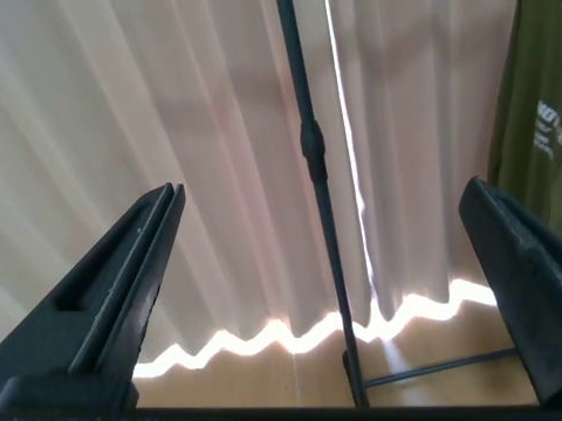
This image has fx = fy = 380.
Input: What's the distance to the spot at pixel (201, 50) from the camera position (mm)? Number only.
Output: 684
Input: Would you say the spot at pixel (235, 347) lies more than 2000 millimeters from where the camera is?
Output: no
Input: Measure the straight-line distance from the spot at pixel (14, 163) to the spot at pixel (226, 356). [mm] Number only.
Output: 781
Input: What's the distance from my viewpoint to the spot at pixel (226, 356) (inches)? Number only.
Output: 46.9
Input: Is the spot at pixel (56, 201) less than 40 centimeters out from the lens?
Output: no
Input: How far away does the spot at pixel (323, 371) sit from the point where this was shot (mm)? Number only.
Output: 1071
